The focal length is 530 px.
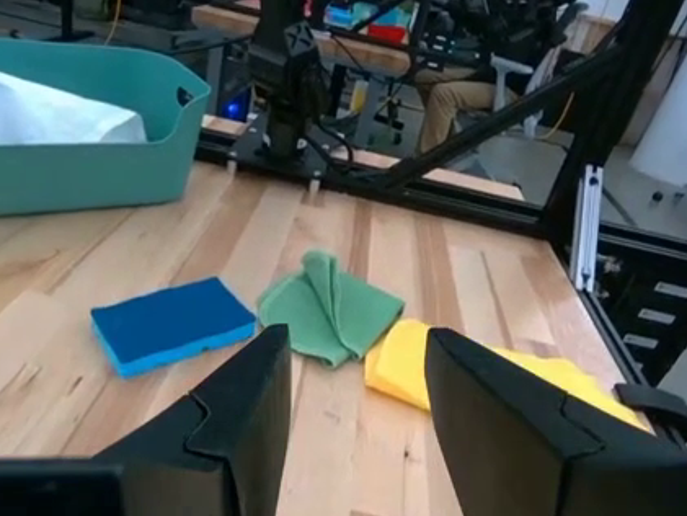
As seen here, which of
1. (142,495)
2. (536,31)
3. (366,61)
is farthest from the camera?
(536,31)

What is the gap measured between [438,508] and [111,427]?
0.692 feet

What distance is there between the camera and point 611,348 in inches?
21.16

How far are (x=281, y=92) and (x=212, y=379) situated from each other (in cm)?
58.9

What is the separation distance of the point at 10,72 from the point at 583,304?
69.7cm

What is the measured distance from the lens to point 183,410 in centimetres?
6.8

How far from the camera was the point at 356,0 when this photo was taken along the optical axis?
1.965 meters

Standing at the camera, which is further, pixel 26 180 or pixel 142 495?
pixel 26 180

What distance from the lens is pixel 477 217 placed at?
0.735 metres

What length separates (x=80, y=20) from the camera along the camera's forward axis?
14.378 feet

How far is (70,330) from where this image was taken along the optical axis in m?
0.388

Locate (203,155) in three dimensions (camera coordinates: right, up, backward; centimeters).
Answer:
(-19.5, 14.1, -72.5)

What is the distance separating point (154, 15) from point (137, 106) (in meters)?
4.251

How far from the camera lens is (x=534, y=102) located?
65.6 cm

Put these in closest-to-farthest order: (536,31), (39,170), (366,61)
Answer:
1. (39,170)
2. (366,61)
3. (536,31)

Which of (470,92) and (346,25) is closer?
(346,25)

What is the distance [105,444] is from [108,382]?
0.052m

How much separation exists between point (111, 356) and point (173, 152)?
268mm

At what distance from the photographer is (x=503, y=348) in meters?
0.497

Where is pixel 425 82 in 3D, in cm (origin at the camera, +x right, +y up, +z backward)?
(31.4, 68.1, -207.0)

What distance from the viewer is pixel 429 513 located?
32.7 centimetres

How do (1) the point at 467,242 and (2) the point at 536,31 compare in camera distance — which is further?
(2) the point at 536,31

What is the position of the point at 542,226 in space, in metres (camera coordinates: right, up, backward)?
(0.269, 0.043, -0.733)
